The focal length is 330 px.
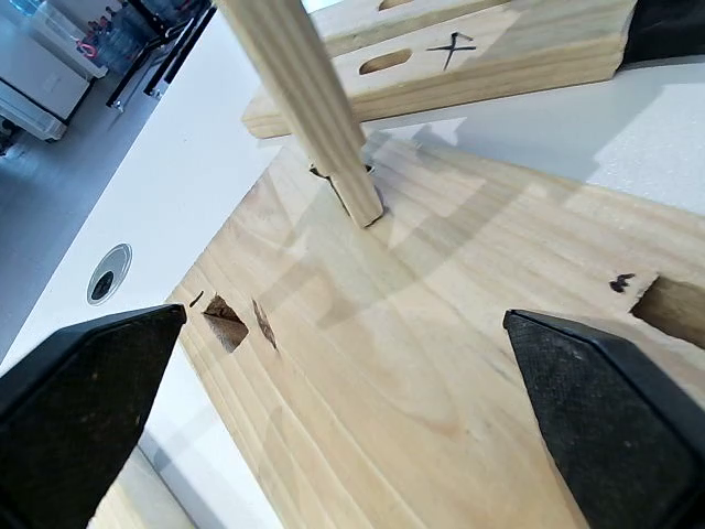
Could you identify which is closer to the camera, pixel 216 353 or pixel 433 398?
pixel 433 398

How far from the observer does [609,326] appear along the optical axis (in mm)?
90

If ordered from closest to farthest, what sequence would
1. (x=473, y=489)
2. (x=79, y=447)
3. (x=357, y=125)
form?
1. (x=79, y=447)
2. (x=473, y=489)
3. (x=357, y=125)

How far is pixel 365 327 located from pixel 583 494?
0.075 metres

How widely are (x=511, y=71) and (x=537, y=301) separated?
0.106m

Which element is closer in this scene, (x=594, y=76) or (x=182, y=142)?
(x=594, y=76)

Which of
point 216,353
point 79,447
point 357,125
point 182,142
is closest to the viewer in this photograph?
point 79,447

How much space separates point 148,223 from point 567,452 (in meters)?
0.330

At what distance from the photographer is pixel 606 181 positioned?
0.123m

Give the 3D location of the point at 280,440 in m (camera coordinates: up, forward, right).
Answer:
(-0.056, 0.124, -0.026)

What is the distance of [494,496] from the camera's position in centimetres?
8.6

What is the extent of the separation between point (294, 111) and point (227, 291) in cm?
9.8

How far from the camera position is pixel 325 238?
0.150 m

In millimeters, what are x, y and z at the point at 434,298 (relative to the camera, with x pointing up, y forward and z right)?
(-3, 117, 29)

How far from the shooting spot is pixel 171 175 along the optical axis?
0.309 meters

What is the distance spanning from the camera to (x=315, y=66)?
0.094 metres

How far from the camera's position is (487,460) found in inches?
3.57

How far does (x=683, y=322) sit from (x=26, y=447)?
5.97 inches

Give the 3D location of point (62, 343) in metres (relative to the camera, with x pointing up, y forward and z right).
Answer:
(-0.010, 0.064, -0.055)

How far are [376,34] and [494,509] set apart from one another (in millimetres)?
236

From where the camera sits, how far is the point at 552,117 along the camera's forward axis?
142 mm

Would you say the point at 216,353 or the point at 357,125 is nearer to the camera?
the point at 357,125

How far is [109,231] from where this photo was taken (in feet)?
1.076
